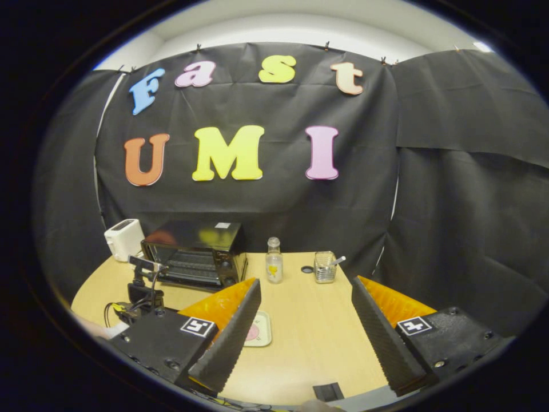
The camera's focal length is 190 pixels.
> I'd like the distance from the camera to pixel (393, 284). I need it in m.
Approximately 0.794 m.
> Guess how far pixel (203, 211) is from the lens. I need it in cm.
Looks like 88.0 cm.
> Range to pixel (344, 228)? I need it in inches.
It's about 35.9 in away.
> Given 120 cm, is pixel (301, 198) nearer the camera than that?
yes
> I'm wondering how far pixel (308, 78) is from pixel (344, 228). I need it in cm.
approx 97.2 cm
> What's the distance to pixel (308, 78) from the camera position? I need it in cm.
It's 77.7 cm away.
